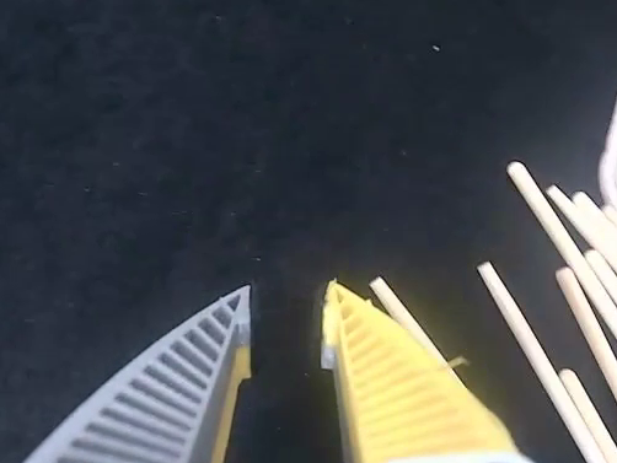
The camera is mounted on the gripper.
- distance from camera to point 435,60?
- 0.197 m
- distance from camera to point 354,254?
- 0.179 m
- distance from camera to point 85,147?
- 0.170 m
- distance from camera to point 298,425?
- 0.168 m
